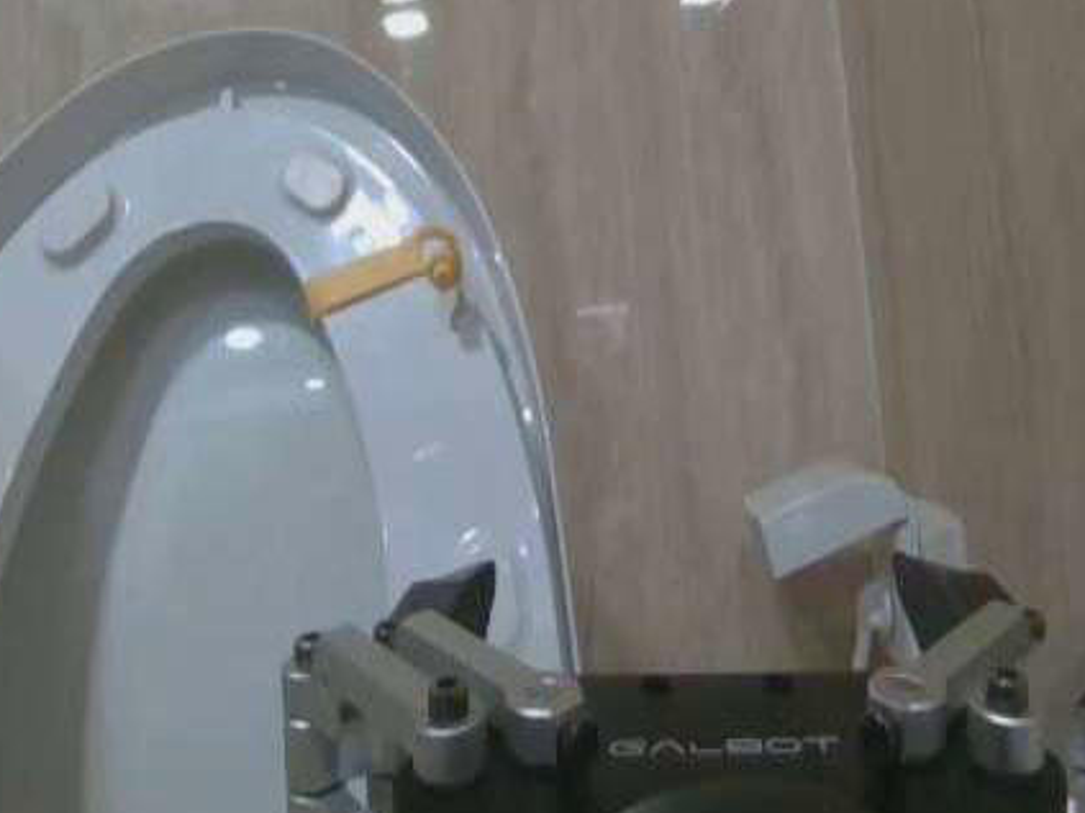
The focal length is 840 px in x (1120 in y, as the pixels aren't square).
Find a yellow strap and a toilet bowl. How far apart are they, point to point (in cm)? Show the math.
Yellow strap: pixel (429, 255), depth ≈ 45.2 cm
Toilet bowl: pixel (193, 393), depth ≈ 47.6 cm
Offset in the image plane ≈ 15.5 cm
Depth offset = 47.6 − 45.2 = 2.4 cm
Straight-line distance = √(offset in the image plane² + depth offset²) = √(15.5² + 2.4²) = 15.7 cm
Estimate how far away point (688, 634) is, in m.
0.711
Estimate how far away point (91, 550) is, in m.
0.451
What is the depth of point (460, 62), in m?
0.758
